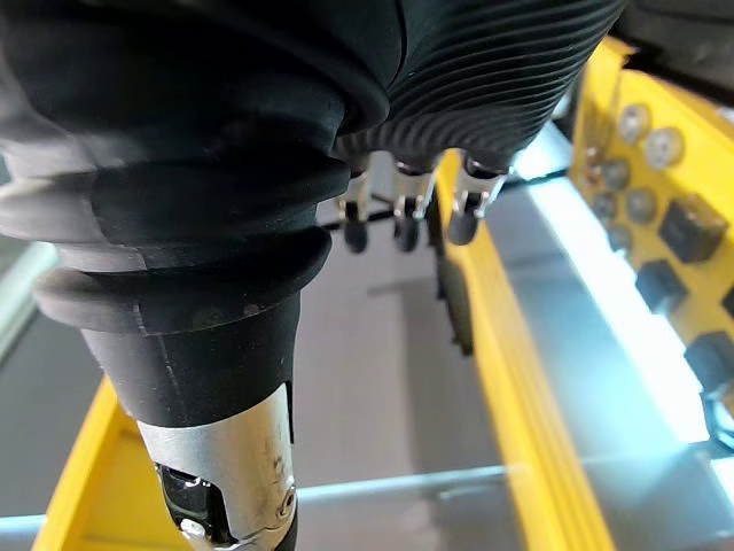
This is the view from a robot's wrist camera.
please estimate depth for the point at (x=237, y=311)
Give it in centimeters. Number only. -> 6.6
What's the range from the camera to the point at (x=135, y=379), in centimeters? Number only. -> 7.6
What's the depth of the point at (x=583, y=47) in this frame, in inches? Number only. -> 3.1
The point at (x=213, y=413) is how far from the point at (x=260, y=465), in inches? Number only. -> 0.9
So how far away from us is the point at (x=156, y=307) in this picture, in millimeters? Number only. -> 62
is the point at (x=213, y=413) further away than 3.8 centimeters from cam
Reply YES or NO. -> YES
